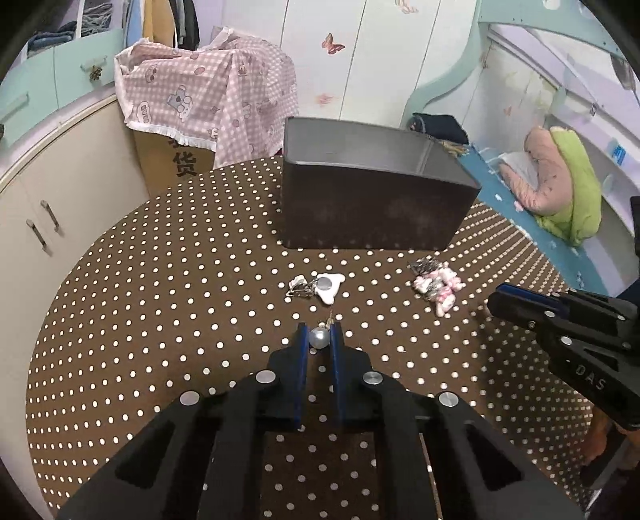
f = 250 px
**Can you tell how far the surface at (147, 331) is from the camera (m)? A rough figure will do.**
0.12 meters

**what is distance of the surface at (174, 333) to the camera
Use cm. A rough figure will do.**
13 centimeters

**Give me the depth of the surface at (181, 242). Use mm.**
170 millimeters

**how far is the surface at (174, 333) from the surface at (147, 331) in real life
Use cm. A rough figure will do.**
2 centimeters

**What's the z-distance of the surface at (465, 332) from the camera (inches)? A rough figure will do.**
6 inches

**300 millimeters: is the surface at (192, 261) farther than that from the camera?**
no

